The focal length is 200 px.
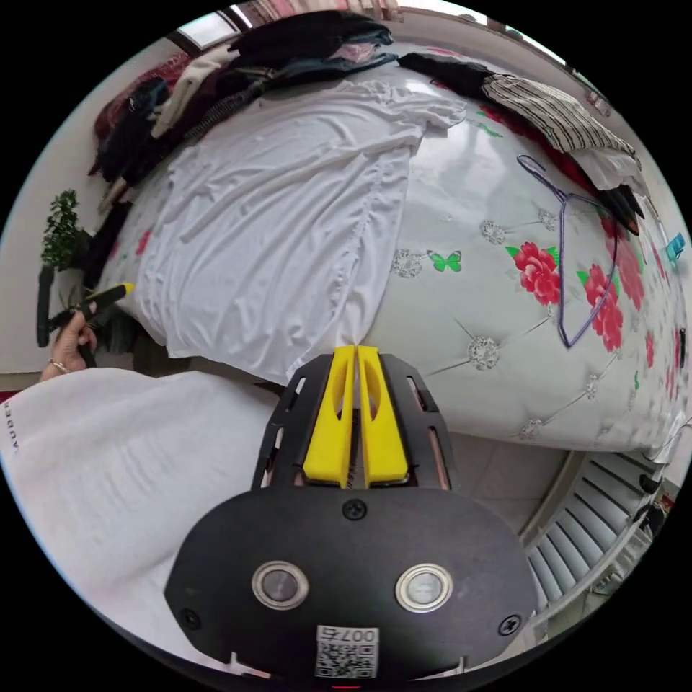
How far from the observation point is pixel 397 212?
17.7 centimetres

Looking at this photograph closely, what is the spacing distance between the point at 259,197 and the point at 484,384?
340 mm

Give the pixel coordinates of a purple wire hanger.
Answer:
(561, 273)

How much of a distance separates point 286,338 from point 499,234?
25.7 cm

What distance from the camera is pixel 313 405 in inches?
3.15

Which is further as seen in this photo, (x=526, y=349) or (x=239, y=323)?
(x=239, y=323)

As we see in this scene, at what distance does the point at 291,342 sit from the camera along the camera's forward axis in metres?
0.196

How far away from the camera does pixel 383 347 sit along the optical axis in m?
0.179

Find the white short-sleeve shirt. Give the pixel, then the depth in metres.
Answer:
(273,217), 0.198 metres

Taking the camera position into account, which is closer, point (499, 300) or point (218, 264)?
point (499, 300)

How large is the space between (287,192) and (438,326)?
0.765 ft

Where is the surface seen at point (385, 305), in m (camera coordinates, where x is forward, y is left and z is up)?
(0.179, -0.035, 0.044)

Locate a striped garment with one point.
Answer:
[554, 108]

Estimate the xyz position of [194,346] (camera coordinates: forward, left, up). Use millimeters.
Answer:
(237, 214, 11)

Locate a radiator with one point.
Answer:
[599, 519]

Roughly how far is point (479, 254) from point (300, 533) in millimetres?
243

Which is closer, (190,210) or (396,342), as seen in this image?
(396,342)

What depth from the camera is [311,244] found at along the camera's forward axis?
7.45 inches

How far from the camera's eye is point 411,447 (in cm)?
6.3

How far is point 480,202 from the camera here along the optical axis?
0.529 ft

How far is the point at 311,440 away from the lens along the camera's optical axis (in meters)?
0.068
